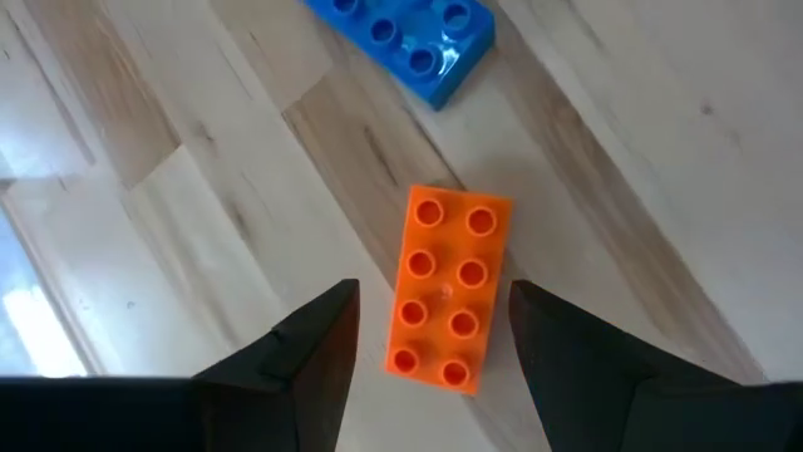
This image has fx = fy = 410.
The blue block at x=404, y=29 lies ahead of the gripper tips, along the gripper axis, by 4.2 cm.
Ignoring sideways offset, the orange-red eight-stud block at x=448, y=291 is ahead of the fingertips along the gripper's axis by 1.4 cm.
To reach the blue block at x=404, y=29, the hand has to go left.
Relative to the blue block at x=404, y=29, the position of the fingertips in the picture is lower.
